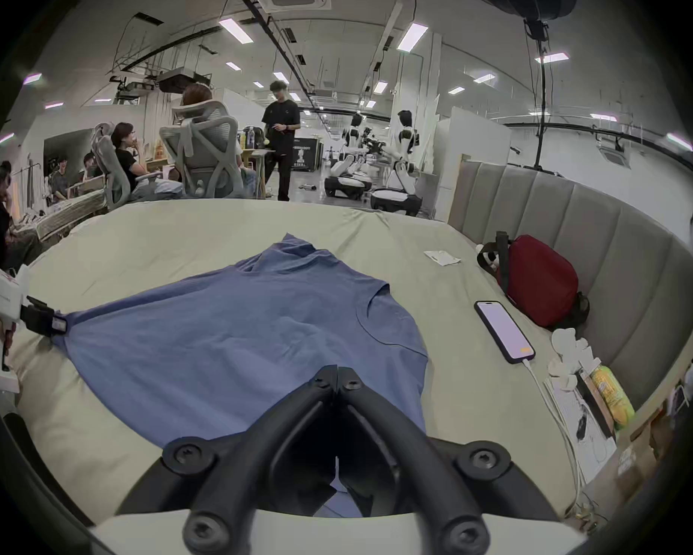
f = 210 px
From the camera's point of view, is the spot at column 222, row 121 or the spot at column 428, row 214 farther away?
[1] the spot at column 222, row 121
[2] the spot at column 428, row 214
[2] the spot at column 428, row 214
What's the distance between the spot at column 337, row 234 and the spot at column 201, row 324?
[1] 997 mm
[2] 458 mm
[2] 458 mm
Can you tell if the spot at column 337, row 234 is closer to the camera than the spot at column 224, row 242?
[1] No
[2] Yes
[1] No
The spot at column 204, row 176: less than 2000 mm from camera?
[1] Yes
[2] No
[1] Yes
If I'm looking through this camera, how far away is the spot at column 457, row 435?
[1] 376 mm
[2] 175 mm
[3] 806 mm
[2] 175 mm
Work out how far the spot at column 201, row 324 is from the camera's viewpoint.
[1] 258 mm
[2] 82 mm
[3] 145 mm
[1] 258 mm
